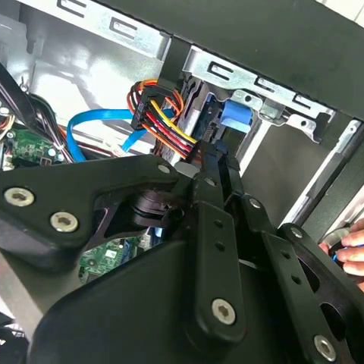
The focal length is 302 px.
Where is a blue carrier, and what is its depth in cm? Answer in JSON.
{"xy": [234, 117], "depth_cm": 16.5}
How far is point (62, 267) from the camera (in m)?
0.067
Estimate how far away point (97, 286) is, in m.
0.064
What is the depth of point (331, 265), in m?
0.107
